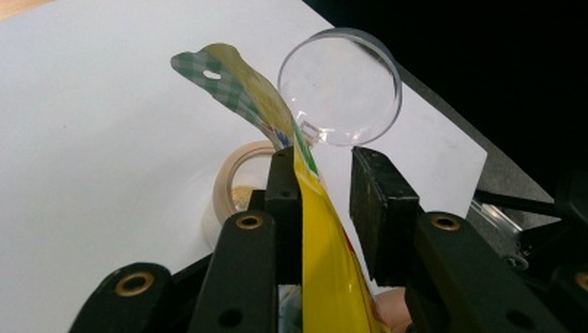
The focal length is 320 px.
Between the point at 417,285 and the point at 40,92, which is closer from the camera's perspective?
the point at 417,285

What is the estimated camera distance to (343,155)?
36.9cm

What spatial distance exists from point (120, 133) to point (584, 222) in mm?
471

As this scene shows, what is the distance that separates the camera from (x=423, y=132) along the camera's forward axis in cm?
43.1

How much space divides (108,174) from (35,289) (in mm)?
97

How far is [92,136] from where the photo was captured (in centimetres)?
28.1

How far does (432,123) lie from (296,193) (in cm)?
41.5

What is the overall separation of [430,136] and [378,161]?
1.217ft

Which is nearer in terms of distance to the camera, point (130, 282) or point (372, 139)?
point (130, 282)

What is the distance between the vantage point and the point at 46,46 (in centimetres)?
30.2

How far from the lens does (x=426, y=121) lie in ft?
1.451

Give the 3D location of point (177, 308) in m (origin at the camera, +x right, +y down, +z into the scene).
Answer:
(-0.024, 0.029, 0.064)

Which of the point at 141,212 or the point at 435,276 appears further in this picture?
the point at 141,212

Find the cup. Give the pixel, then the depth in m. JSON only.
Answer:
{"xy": [340, 85], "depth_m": 0.203}

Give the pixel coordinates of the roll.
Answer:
(242, 180)

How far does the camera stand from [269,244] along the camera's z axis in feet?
0.218

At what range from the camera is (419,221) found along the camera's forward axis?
7.5cm

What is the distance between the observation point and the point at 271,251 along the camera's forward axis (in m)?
0.064

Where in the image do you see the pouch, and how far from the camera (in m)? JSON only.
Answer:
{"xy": [318, 243], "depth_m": 0.077}

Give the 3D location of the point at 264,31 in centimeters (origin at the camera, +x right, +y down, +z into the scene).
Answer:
(-3.8, -17.5, 41.1)
